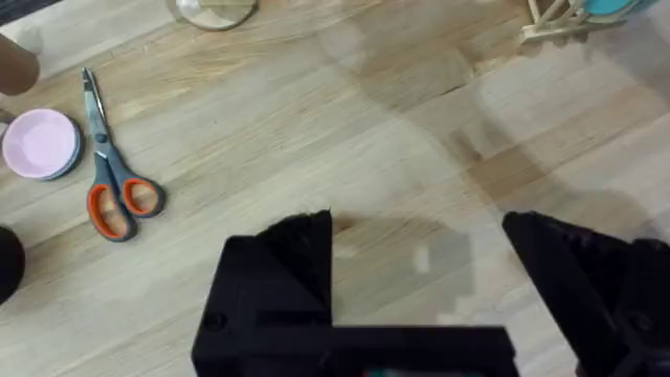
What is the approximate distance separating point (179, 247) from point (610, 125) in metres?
0.507

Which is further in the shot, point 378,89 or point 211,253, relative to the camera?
point 378,89

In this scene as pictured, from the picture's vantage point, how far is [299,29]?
461 mm

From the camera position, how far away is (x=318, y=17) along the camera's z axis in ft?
1.523

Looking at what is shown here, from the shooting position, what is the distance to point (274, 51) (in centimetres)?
45.7

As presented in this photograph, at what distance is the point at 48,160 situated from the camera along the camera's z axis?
42.6 cm

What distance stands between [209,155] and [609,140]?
1.498 feet

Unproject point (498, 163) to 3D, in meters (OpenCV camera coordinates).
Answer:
(0.189, -0.032, 0.431)

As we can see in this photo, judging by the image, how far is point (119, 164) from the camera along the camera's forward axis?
1.389 ft

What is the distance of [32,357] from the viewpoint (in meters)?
0.399

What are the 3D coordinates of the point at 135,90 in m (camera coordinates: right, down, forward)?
(-0.232, -0.120, 0.450)

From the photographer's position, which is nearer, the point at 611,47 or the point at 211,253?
the point at 211,253

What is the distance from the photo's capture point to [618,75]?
448 mm

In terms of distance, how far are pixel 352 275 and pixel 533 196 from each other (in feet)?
0.722

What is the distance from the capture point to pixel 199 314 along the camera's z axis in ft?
1.328

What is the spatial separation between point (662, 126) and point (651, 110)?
21 mm
